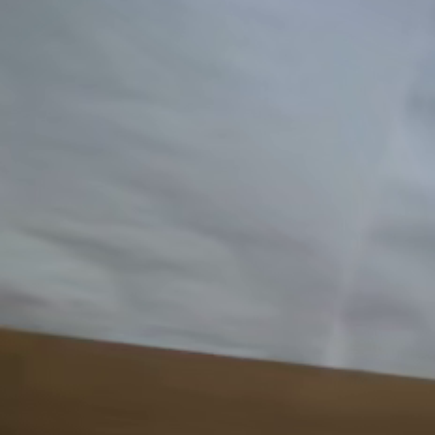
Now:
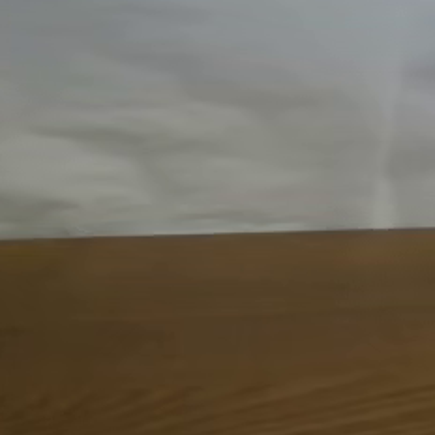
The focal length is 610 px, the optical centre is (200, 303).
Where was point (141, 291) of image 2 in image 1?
[97, 401]
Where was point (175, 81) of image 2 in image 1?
[160, 207]
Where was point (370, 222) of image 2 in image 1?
[321, 359]
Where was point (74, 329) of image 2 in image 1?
[26, 433]
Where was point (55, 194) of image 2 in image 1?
[29, 289]
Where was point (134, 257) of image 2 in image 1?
[94, 363]
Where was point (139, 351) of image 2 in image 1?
out of view
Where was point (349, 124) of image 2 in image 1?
[314, 270]
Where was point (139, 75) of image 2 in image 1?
[128, 197]
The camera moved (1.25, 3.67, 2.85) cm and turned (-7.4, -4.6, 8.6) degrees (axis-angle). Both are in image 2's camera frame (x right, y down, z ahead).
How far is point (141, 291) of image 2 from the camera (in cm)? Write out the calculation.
Match in image 1: (97, 401)
Lens distortion: small
With the camera's turn undone = (97, 401) rotated by (7.4, 4.6, -8.6) degrees = (157, 331)
Parallax in y = 331 - 291 = 40 px
Pixels from centre = 331 - 303 = 28 px
Depth = (focal length × move down - pixels from centre × move ahead) / parallax = (610 × 3.67 - 28 × 2.85) / 40 = (2238.7 - 79.8) / 40 = 2158.9 / 40 = 54.0 cm
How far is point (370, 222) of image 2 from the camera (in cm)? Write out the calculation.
Match in image 1: (321, 359)
Lens distortion: small
With the camera's turn undone = (321, 359) rotated by (7.4, 4.6, -8.6) degrees = (374, 258)
Parallax in y = 258 - 222 = 36 px
Pixels from centre = 258 - 303 = -45 px
Depth = (focal length × move down - pixels from centre × move ahead) / parallax = (610 × 3.67 - (-45) × 2.85) / 36 = (2238.7 - (-128.25)) / 36 = 2366.95 / 36 = 65.7 cm
